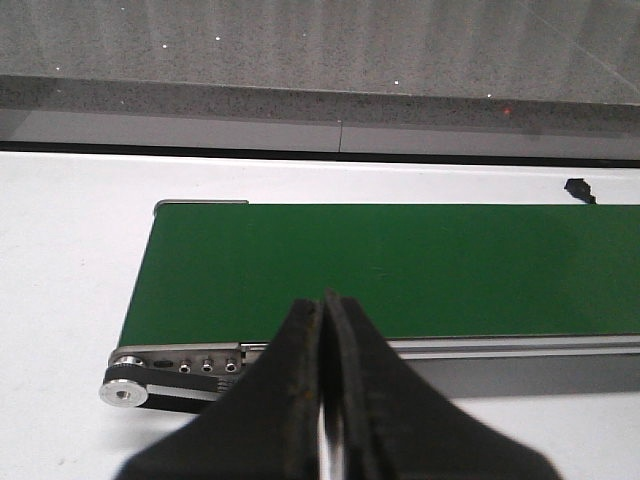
Between the spot at pixel (531,55) and the spot at pixel (410,235), the nearer to the camera turns out to be the spot at pixel (410,235).
Measured from the camera, the spot at pixel (192,273) is 0.362 meters away.
Checking the spot at pixel (159,344) against the spot at pixel (366,160), the one with less depth is the spot at pixel (159,344).
The distance from the spot at pixel (531,55) to the spot at pixel (410,235) is 0.444 meters.
In this image, the depth of the spot at pixel (359,283) is roughly 0.367 meters.
The real-world distance between the spot at pixel (366,160) and the spot at pixel (324,183) is approximately 0.079 meters.
